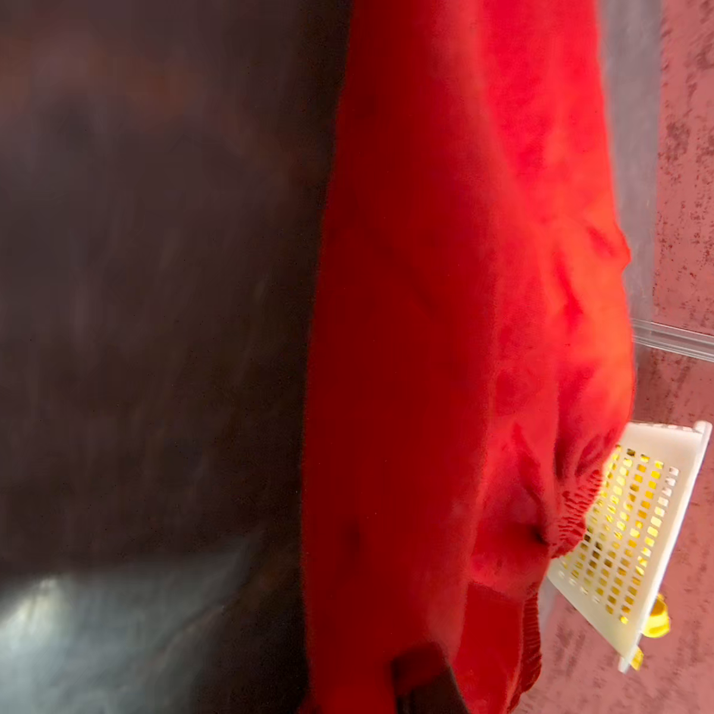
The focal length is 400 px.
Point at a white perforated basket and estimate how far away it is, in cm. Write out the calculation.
Location: (608, 576)
Opposite edges: (589, 622), (659, 424)
Size in pixels = sqrt((659 - 589)^2 + (622 - 424)^2) = 210 px
Physical size ≈ 22.1 cm
Depth = focal length * physical size / size in pixels = 400 * 22.1 / 210 = 42.1 cm
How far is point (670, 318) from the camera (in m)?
0.696
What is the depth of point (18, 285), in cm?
5.7
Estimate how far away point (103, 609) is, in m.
0.080
